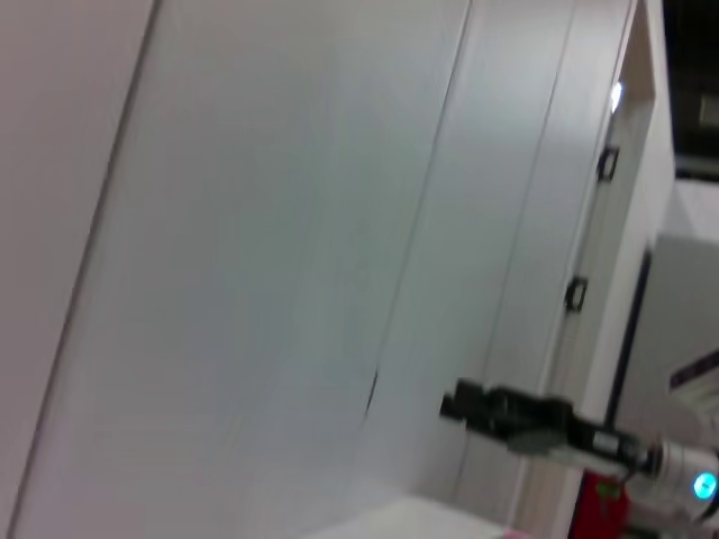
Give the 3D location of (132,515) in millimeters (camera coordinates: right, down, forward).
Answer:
(-138, 153, 434)

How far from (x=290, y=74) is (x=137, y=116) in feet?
0.45

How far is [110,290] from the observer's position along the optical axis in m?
0.39

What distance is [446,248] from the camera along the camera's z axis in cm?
76.5

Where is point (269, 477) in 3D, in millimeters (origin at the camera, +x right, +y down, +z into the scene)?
(-67, 167, 558)

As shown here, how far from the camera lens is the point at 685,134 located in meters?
2.59

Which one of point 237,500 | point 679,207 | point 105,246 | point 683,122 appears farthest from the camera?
point 683,122

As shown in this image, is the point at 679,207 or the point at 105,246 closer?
the point at 105,246

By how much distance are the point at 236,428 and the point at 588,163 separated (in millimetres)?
892

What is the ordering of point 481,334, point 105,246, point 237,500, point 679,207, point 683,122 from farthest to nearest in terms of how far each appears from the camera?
point 683,122 → point 679,207 → point 481,334 → point 237,500 → point 105,246

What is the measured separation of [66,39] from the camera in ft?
1.10

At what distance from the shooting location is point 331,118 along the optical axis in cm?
53.3

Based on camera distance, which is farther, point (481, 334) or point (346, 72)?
point (481, 334)

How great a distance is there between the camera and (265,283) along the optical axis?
1.654 ft

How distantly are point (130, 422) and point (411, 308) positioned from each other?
363 mm

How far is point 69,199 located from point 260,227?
0.15 m

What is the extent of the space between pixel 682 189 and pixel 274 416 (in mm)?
1494

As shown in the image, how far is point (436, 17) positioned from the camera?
0.64m

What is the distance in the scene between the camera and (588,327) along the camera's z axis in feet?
4.32

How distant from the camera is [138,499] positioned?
43.7 cm

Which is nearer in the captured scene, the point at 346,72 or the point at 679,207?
the point at 346,72

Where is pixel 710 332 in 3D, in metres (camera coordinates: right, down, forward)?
(0.817, 0.138, 1.576)

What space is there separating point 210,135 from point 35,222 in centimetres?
12.8
